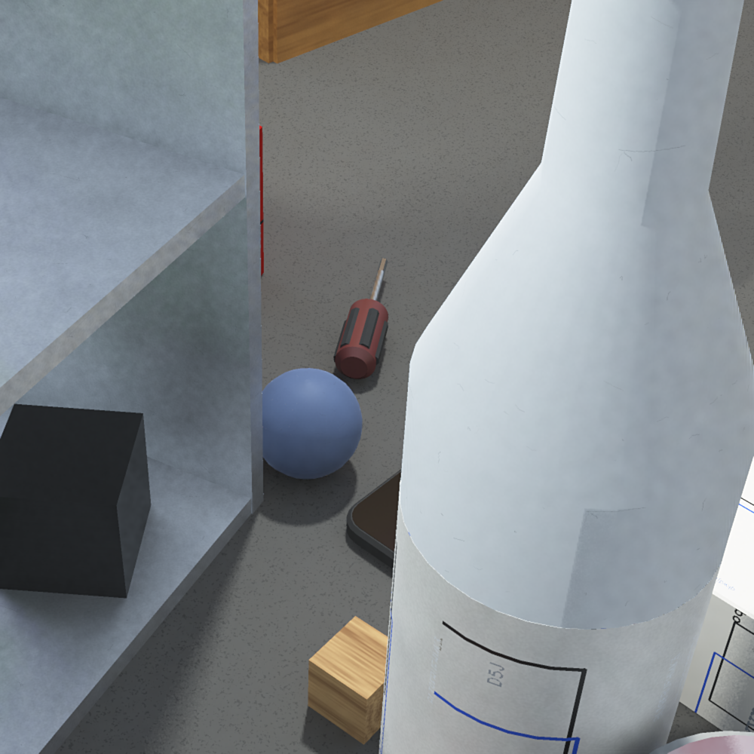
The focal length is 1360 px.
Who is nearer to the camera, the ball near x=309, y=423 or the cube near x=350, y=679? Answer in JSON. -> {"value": "cube"}
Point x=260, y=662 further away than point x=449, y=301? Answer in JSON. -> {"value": true}
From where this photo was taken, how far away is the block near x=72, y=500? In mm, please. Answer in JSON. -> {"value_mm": 442}
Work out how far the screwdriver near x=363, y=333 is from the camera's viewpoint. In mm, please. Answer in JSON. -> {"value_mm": 574}
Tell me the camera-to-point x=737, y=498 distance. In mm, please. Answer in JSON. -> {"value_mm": 284}
